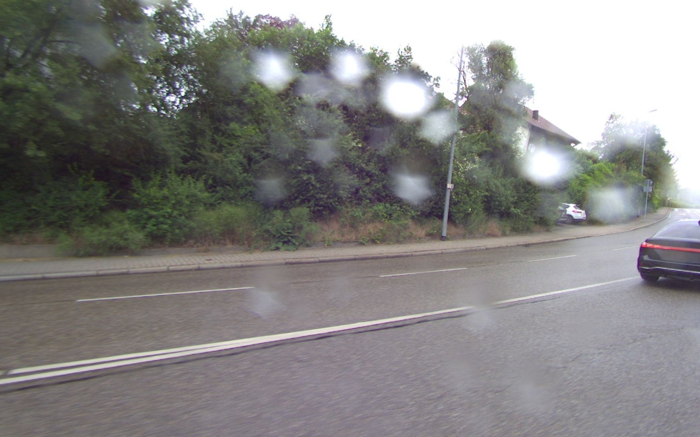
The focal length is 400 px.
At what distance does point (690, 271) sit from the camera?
7380 millimetres

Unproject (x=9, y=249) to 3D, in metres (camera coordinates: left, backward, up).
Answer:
(8.98, -10.55, -0.79)

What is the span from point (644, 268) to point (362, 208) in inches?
387

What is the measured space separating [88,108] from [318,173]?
7.07 metres

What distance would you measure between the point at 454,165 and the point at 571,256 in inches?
289

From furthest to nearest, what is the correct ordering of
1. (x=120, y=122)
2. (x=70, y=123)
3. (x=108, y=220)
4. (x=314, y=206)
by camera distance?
(x=314, y=206)
(x=108, y=220)
(x=120, y=122)
(x=70, y=123)

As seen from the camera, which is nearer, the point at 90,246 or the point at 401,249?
the point at 90,246

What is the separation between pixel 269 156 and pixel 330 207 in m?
3.27

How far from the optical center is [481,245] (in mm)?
16111

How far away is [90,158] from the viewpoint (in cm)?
1229

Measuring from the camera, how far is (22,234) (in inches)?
425

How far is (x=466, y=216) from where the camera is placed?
18.8 meters

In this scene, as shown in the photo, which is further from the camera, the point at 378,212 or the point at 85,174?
the point at 378,212

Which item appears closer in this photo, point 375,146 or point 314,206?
point 314,206

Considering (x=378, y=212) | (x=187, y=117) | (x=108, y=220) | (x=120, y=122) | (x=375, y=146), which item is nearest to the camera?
(x=120, y=122)

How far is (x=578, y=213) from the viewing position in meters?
28.7

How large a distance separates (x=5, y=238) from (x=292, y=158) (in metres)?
8.32

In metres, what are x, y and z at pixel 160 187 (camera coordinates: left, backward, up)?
(5.63, -11.89, 0.89)

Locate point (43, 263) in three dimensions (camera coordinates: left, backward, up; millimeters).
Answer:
(7472, -9755, -1061)

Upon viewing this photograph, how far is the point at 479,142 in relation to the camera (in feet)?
61.1

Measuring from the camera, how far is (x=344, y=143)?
14.5 meters

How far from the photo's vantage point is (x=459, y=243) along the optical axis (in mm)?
16205

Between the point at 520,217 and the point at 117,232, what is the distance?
739 inches
